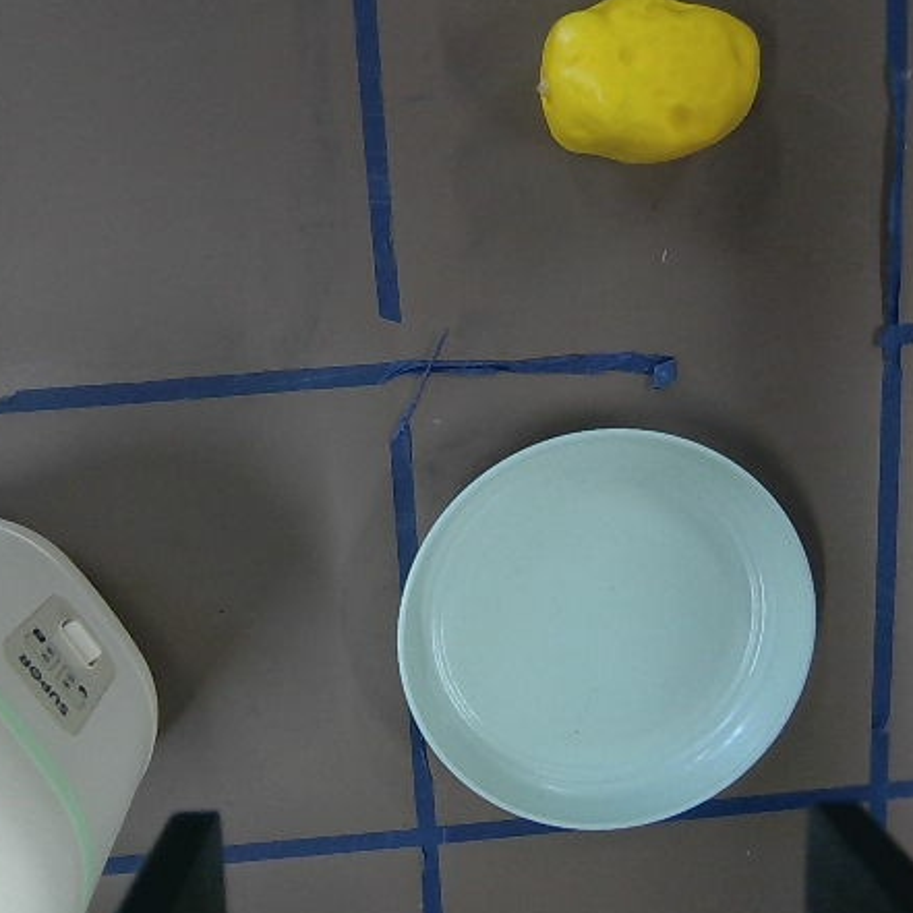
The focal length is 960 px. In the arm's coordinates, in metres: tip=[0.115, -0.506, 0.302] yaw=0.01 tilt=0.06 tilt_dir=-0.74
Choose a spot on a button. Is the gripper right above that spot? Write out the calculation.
Button: at (81, 640)
Spot straight below the gripper: (436, 523)
Gap right in the picture: about -0.145 m
Gap up in the picture: about -0.035 m
Picture right, in the arm's axes = (cos(yaw), sin(yaw)) = (cos(0.01), sin(0.01)) = (1.000, 0.010)
Picture up, in the arm's axes = (-sin(yaw), cos(yaw)) = (-0.010, 1.000)
Move = gap right * picture right + gap up * picture up = -0.145 * (1.000, 0.010) + (-0.035) * (-0.010, 1.000) = (-0.145, -0.036) m
New position = tip + move = (0.115, -0.506) + (-0.145, -0.036) = (-0.030, -0.542) m
Distance to move = sqrt((-0.145)^2 + (-0.036)^2) = 0.149 m
Lined up (within 0.02 m)? 0.149 >= 0.02, so no
